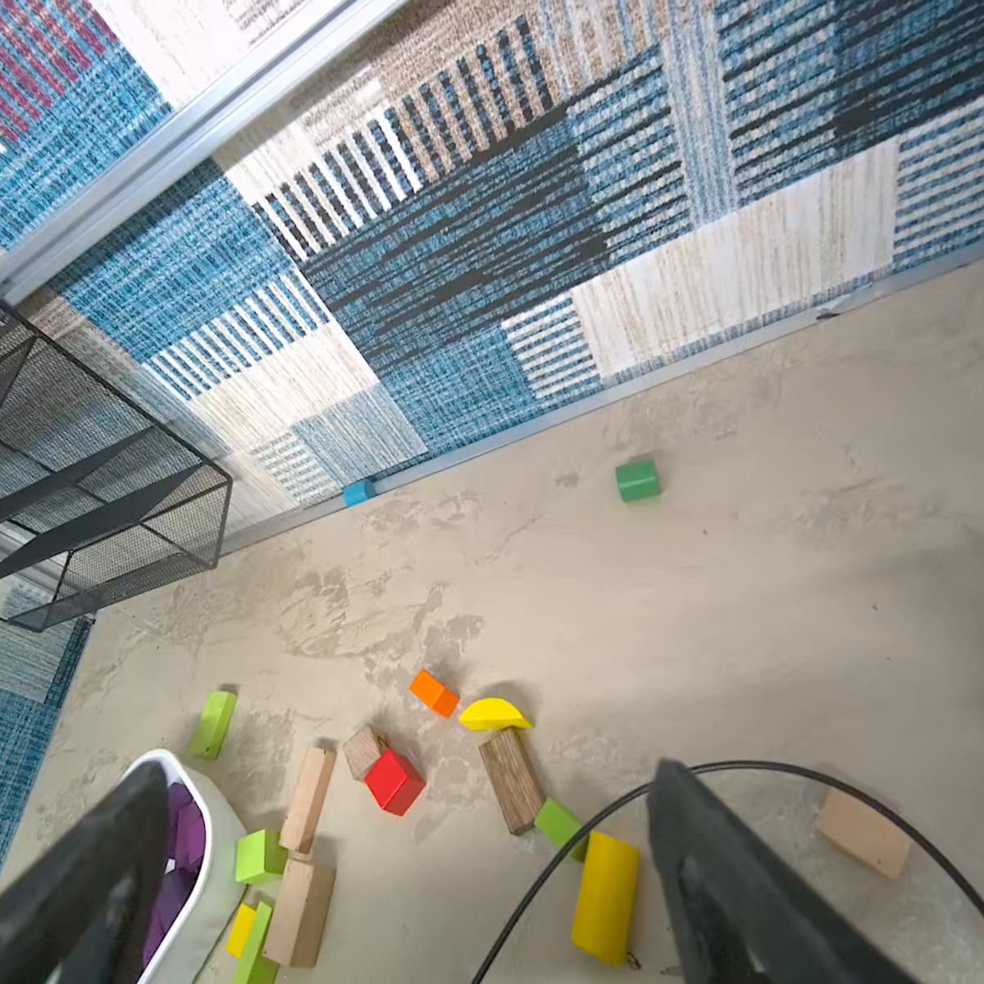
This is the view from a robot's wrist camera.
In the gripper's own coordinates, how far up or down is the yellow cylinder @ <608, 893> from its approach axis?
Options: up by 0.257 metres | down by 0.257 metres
down by 0.257 metres
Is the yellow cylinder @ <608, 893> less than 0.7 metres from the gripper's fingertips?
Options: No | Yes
Yes
